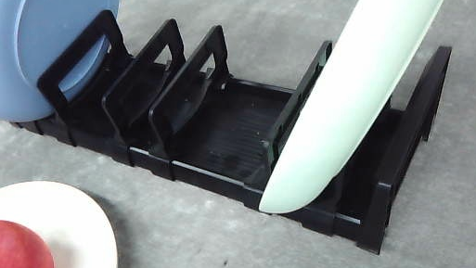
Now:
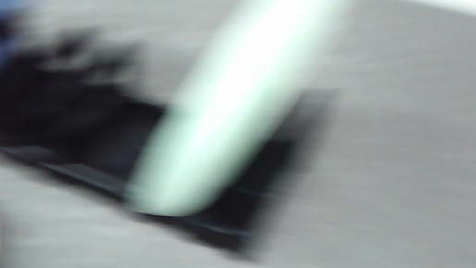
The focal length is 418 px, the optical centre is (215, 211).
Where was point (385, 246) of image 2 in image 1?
out of view
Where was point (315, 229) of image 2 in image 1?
[452, 208]
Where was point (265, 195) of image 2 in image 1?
[392, 185]
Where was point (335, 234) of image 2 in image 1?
out of view
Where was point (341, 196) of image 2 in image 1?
out of view
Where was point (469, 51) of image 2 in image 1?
out of view
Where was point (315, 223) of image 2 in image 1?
[451, 200]
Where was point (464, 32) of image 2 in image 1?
out of view
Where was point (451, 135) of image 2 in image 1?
out of view
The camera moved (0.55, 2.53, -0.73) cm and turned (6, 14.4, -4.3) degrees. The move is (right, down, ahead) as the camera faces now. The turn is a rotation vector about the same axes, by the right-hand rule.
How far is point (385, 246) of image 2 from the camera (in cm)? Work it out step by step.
Match in image 1: out of view, so can't triangulate
Depth by eye ~ 31.6 cm
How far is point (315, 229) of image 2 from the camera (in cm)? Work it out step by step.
Match in image 1: (452, 208)
Lens distortion: small
Without the rotation = (452, 208) rotated by (-6, -14.4, 4.3) degrees = (327, 263)
Parallax in y = 263 - 229 = 34 px
Pixels from centre = 263 - 211 = 52 px
Depth = (focal length * move down - pixels from centre * move ahead) / parallax = (418 * 2.53 - 52 * (-0.73)) / 34 = (1057.54 - (-37.96)) / 34 = 1095.5 / 34 = 32.2 cm
